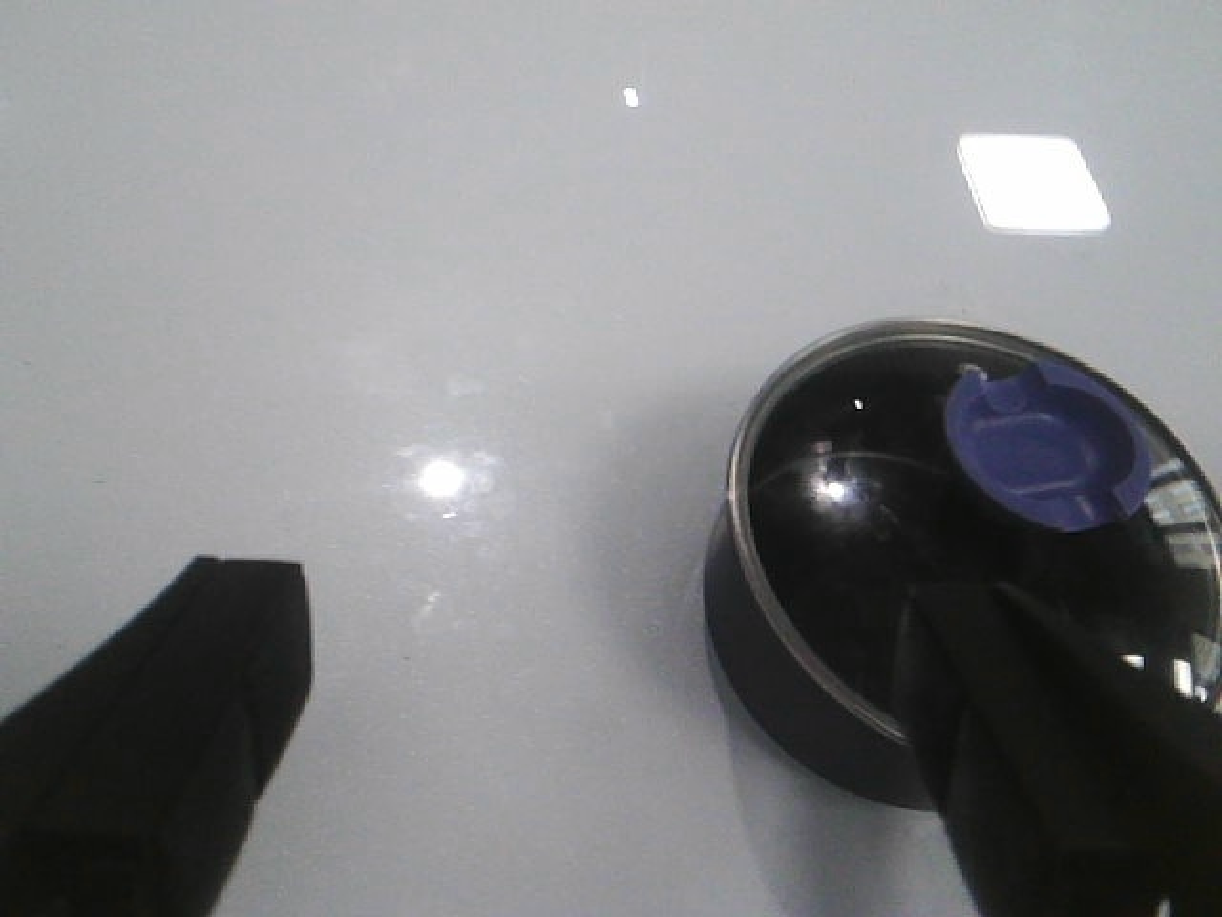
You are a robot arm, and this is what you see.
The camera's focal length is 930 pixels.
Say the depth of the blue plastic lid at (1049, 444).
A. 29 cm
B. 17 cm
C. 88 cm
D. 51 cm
A.

